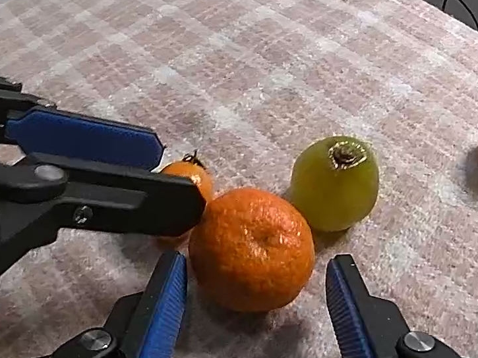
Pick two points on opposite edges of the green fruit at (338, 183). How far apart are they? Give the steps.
Physical size ≈ 3.2 cm
Endpoints: (309, 146), (364, 217)
Size in the image = sqrt((364 - 309)^2 + (217 - 146)^2) = 90 px
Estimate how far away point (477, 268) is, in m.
0.14
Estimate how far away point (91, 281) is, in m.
0.14
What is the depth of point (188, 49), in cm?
21.9
